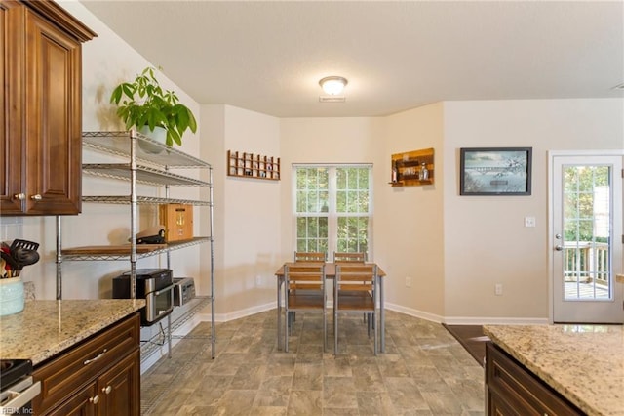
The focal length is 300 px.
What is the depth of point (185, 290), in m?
2.339
